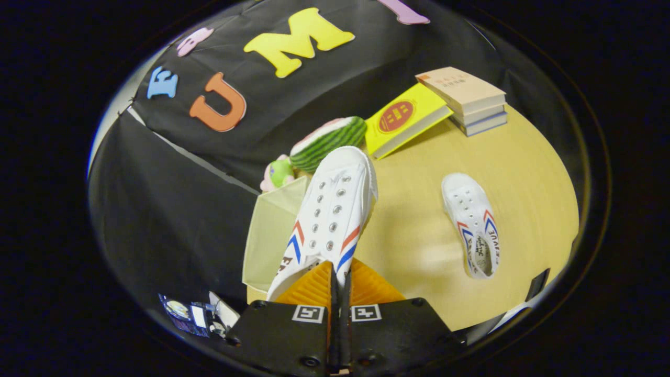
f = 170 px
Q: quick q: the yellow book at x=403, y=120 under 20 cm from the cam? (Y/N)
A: N
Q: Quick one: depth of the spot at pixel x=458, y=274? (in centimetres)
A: 23.5 cm
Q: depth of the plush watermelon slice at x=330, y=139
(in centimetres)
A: 47.6 cm
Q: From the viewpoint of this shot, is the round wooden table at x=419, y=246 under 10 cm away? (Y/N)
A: N
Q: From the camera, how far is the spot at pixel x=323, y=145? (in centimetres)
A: 48.6 cm
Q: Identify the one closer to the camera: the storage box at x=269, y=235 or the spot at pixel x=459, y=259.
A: The spot at pixel x=459, y=259
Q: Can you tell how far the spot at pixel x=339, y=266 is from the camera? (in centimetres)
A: 11.6 cm
